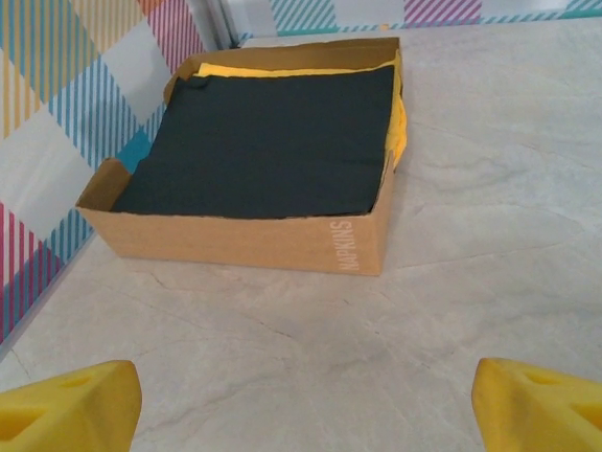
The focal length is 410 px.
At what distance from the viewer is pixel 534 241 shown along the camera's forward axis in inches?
10.08

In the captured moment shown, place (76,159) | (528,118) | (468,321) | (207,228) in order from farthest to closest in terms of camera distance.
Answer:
(76,159)
(528,118)
(207,228)
(468,321)

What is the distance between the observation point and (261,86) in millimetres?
377

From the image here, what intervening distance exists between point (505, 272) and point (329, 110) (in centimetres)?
18.3

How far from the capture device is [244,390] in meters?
0.231

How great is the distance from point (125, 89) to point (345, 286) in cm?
34.8

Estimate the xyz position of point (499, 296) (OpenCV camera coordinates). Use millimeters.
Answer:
(115, 41, 237)

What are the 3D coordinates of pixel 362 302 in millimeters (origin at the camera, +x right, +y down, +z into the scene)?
(38, 47, 252)

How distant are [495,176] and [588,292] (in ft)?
0.341

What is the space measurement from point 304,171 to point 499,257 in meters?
0.140

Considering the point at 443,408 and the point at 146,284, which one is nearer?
the point at 443,408

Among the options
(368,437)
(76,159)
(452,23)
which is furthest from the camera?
(452,23)

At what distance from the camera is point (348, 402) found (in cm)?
21.5

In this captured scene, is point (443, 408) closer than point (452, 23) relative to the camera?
Yes

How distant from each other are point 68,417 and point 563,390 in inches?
3.39

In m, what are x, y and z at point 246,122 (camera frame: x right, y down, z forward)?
(-0.046, -0.087, 0.346)

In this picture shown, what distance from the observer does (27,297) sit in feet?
1.203

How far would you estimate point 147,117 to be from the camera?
1.605ft

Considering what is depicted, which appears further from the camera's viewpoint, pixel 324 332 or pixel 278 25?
pixel 278 25

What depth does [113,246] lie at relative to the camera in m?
0.308

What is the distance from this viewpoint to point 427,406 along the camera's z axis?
206 mm

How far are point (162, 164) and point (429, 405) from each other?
0.259 m

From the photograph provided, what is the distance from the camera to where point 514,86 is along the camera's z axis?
1.195 feet
